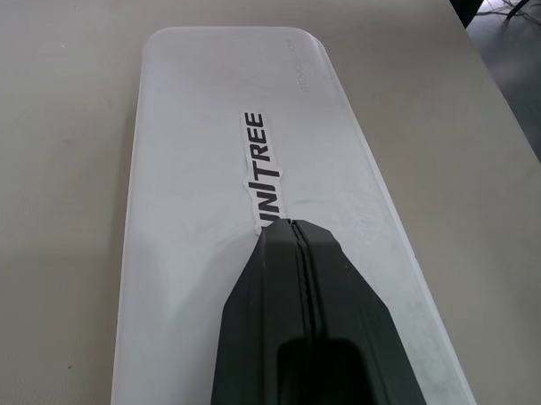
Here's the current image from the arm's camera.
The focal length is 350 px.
<question>Depth of the lettering located at (261, 165) from the viewer? Give it in millimetres. Number only.</question>
<answer>119</answer>
<question>Determine whether the spot at (153, 390) is located at a distance greater than 33 millimeters from the camera.</question>
<answer>Yep</answer>
<question>At what distance from the camera does the spot at (270, 90) appear? Give it in millimetres. Number only.</question>
<answer>143</answer>
